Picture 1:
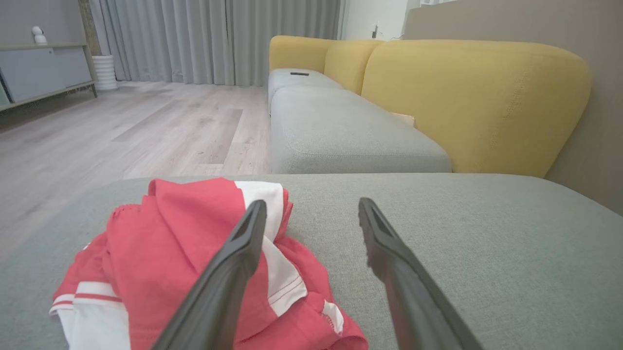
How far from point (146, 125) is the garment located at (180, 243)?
~1.98 m

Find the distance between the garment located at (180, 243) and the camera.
~0.16 m

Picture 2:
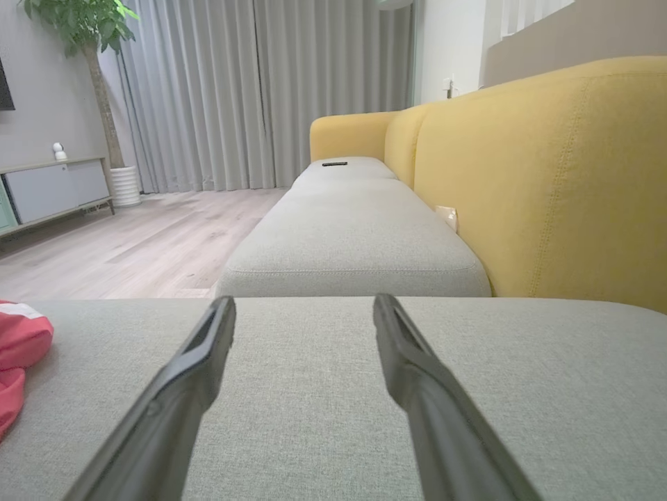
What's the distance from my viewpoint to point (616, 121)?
~0.52 m

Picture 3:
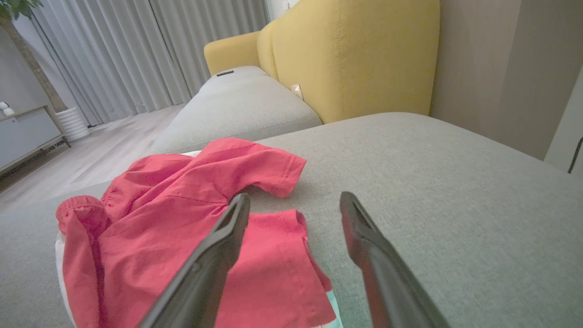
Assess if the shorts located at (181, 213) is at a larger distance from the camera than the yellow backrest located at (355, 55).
No

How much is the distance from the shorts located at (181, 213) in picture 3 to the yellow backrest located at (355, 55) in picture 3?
~0.55 m

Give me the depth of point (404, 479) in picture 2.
~0.21 m

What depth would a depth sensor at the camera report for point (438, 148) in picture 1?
~0.79 m

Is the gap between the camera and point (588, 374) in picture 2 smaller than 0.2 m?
No

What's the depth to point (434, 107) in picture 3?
~0.67 m

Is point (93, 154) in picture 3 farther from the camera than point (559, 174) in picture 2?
Yes

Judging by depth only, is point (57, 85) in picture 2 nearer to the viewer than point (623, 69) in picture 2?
No

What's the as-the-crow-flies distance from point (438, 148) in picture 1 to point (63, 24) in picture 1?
~3.51 m

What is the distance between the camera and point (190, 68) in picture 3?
~3.29 m

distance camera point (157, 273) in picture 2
~1.57 m

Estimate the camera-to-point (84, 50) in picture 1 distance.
~2.09 m

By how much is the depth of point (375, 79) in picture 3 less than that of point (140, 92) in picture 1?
2.04 m

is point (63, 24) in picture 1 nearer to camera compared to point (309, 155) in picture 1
No

